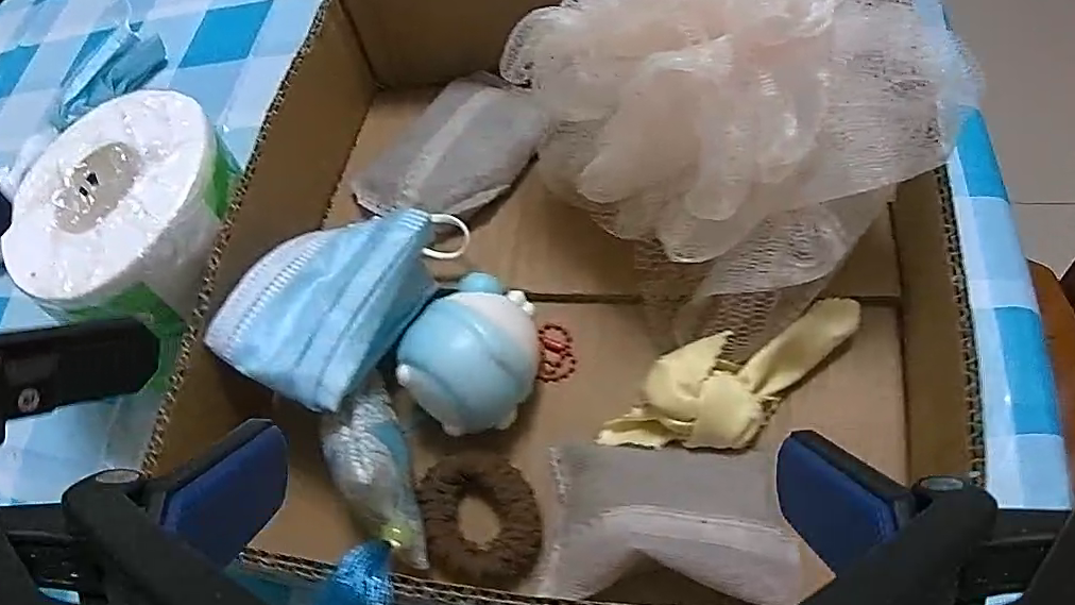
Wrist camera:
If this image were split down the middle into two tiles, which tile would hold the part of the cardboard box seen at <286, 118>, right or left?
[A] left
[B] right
[A]
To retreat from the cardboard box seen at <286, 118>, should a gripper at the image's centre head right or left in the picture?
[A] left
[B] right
[B]
